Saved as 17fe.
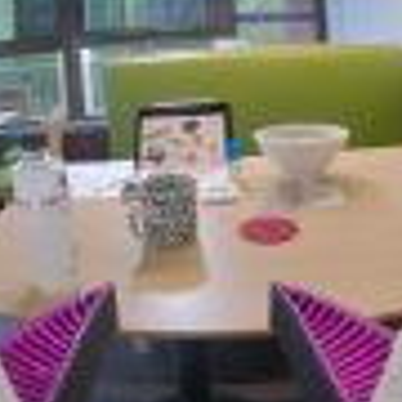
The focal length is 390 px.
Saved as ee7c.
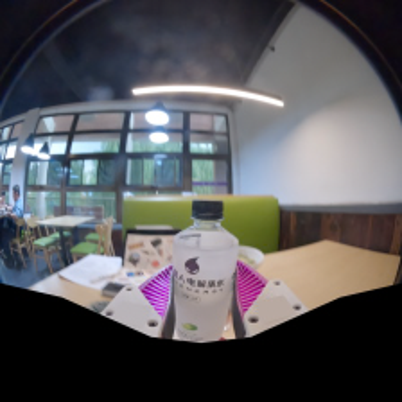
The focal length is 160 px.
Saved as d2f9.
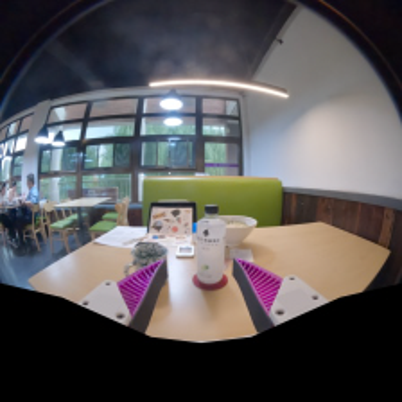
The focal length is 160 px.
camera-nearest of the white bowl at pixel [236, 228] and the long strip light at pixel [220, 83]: The white bowl.
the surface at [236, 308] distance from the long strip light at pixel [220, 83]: 1.38 m.
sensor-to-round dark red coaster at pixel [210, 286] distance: 0.33 m.
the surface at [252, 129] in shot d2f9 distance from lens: 2.79 m.
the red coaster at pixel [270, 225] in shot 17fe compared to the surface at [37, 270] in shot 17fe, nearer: The surface at [37, 270] in shot 17fe.
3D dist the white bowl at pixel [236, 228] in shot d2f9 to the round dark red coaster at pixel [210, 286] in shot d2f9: 0.24 m.
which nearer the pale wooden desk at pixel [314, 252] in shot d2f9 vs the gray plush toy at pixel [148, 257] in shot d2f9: The gray plush toy.
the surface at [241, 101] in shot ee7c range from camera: 2.57 m.
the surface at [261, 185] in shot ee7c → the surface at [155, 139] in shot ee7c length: 1.79 m.
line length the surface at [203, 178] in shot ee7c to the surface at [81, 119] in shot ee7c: 3.16 m.
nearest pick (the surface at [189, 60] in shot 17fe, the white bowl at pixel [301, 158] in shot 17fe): The white bowl at pixel [301, 158] in shot 17fe.
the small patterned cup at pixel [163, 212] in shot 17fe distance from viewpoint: 0.54 m.
